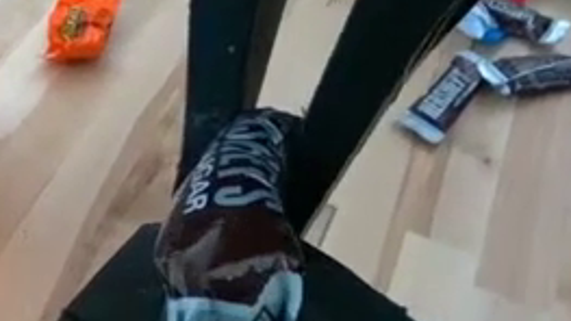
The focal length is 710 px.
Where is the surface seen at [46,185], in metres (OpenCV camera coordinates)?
(-0.155, 0.017, 0.439)

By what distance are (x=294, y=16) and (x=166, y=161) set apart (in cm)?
16.9

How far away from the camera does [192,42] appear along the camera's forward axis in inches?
4.44

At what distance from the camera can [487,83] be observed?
526mm

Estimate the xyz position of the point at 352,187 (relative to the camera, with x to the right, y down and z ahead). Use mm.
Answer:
(40, 17, 466)

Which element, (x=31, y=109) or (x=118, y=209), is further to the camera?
(x=31, y=109)

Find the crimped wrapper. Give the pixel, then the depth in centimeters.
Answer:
[231,319], 8.1 centimeters

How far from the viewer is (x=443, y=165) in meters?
0.49

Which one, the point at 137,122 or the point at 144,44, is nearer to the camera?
the point at 137,122

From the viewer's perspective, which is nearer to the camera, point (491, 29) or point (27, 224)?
point (27, 224)

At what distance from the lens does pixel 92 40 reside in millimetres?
496

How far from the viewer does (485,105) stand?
1.708 ft

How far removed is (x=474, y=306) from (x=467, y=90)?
157mm

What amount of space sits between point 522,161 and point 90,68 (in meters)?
0.30

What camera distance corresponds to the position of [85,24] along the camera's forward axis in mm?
509

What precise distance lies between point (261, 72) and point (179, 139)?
1.172 feet

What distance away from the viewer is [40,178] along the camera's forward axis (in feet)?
1.45

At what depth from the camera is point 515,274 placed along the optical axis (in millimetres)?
445
